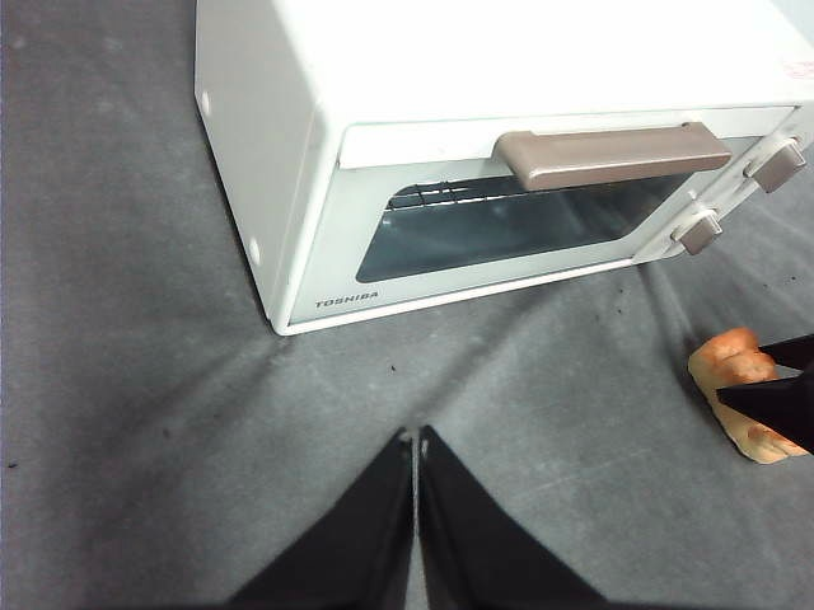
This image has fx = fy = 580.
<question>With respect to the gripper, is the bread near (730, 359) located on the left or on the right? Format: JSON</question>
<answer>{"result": "right"}</answer>
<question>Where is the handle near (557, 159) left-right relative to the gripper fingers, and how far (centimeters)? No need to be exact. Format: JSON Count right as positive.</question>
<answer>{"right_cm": 6}</answer>
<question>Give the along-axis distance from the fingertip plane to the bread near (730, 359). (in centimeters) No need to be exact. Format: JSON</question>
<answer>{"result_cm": 31}</answer>
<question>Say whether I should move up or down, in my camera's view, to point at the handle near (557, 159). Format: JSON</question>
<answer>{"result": "up"}</answer>
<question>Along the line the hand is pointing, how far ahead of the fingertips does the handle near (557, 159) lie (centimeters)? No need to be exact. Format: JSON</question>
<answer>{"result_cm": 16}</answer>
